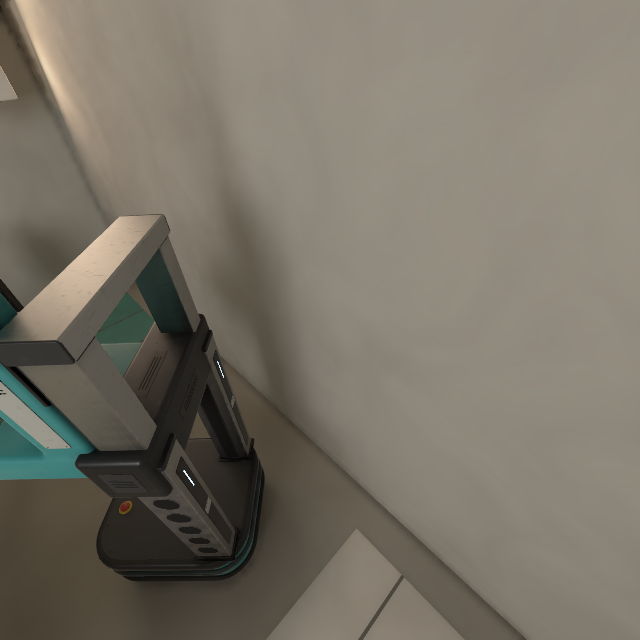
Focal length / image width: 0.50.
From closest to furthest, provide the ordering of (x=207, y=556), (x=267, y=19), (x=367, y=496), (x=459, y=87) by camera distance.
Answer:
(x=459, y=87), (x=267, y=19), (x=207, y=556), (x=367, y=496)

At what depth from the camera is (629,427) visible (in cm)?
54.8

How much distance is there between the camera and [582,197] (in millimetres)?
443

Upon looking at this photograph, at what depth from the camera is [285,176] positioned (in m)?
0.85

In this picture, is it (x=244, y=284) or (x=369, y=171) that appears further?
(x=244, y=284)

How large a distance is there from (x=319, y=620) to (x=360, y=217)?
4.610ft

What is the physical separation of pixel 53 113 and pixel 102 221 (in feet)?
2.44

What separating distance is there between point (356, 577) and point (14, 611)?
1.32 meters

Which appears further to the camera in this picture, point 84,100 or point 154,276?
point 84,100

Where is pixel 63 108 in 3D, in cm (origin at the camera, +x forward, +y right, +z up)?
(199.7, -152.1, 125.4)

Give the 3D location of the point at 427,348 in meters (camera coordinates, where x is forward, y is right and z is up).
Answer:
(0.795, 0.254, -0.067)

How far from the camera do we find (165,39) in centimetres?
92.8

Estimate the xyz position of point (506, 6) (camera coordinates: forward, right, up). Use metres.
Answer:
(0.404, 0.224, 0.376)

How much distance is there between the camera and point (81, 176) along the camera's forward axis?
8.103 feet

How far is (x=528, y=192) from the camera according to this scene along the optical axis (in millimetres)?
484

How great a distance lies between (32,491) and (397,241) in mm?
2071

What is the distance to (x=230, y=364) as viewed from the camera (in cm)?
218.2

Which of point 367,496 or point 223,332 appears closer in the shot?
point 367,496

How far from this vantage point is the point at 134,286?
2.93 metres

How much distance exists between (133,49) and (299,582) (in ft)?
6.47

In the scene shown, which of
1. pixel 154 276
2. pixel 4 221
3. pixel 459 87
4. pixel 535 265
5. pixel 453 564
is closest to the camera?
pixel 459 87

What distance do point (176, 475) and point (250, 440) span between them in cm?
69.5

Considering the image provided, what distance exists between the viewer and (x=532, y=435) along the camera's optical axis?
69.9cm
